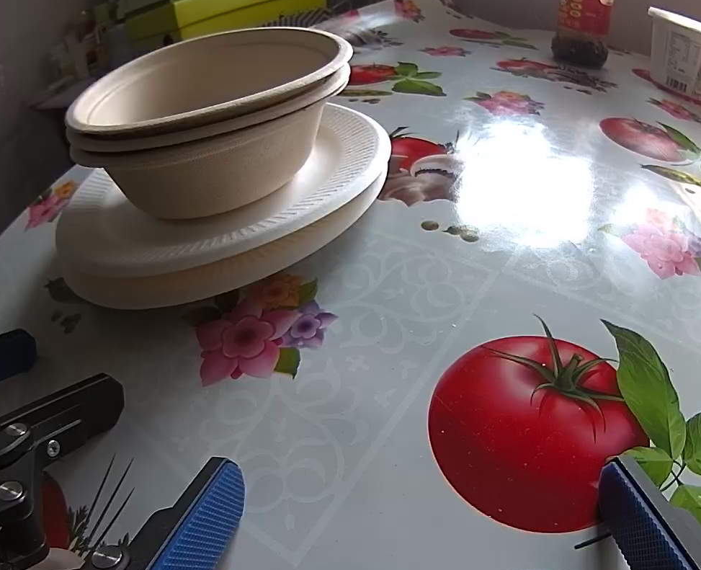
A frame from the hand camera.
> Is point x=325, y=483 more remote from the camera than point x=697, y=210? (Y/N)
N
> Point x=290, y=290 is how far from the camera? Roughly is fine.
The camera is separated from point x=290, y=290 by 0.17 m.
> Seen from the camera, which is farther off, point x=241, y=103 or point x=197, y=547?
Measured from the camera, the farther of point x=241, y=103 and point x=197, y=547 is point x=241, y=103.
